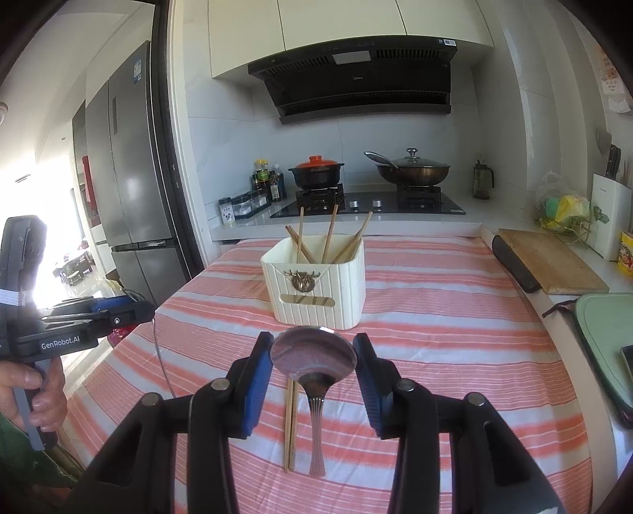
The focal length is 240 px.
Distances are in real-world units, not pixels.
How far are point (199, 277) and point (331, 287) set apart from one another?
0.467 meters

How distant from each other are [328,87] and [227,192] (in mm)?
702

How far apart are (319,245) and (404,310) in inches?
8.02

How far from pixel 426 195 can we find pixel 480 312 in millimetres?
629

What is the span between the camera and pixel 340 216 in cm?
82.6

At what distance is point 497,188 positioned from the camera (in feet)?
2.708

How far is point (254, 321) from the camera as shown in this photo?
452 millimetres

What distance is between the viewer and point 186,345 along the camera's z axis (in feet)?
1.335

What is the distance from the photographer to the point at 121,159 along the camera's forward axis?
2.791 feet

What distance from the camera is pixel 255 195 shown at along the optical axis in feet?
3.582

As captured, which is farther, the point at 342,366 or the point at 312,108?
the point at 312,108

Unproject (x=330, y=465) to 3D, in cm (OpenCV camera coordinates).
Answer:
(1.9, 20.7, 20.1)

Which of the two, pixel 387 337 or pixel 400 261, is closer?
pixel 387 337

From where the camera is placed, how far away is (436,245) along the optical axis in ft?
2.107

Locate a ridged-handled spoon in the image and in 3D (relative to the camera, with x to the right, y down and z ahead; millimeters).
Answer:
[314, 354], at (1, 37, 108)

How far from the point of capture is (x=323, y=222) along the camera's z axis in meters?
0.798

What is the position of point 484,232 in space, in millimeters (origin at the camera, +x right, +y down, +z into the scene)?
(530, -127, 605)

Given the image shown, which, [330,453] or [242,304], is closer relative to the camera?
[330,453]
